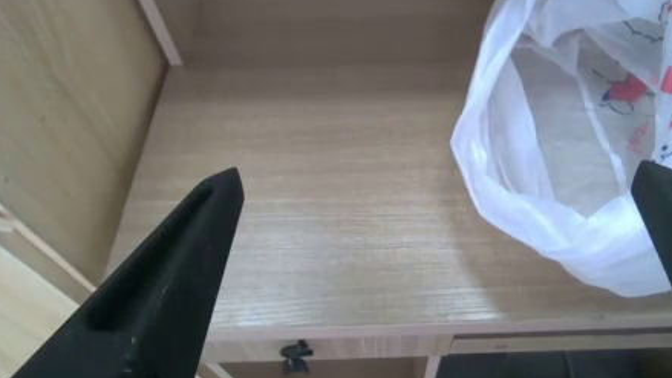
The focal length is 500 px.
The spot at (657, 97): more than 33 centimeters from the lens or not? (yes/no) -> Yes.
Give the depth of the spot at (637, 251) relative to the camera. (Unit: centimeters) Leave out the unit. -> 36
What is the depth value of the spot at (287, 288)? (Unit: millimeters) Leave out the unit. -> 444
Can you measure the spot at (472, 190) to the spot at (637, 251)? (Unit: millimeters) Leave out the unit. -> 139
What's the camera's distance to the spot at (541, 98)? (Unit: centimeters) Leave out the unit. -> 55
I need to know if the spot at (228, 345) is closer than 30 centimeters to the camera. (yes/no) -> No.
